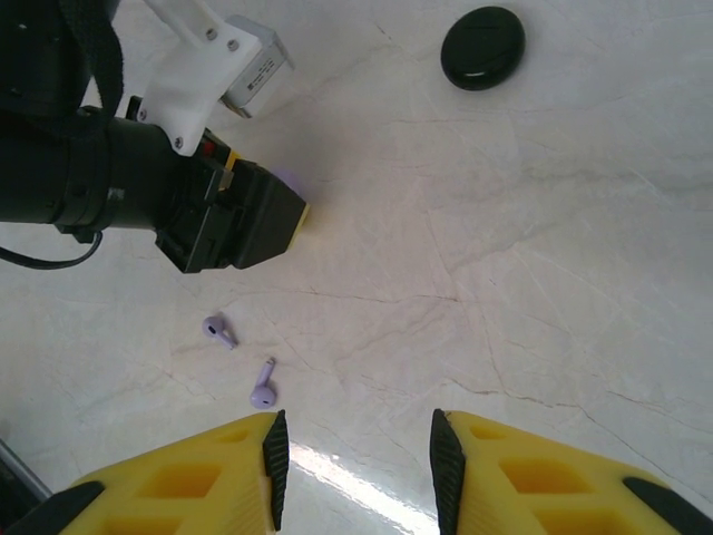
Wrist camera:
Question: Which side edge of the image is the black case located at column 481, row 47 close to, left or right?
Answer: right

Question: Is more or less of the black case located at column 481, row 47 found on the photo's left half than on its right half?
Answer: less

